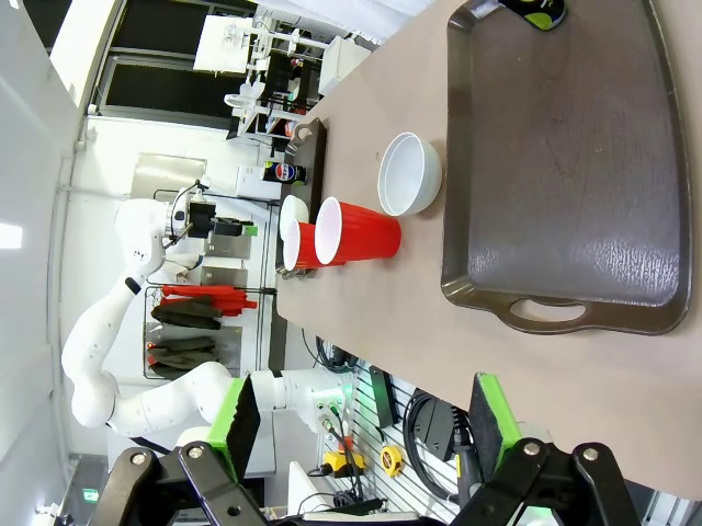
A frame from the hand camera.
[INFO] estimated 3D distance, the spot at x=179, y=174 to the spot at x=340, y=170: 3.78 m
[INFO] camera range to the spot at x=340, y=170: 0.82 m
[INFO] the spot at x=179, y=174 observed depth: 3.97 m
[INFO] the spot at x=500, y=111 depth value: 0.40 m
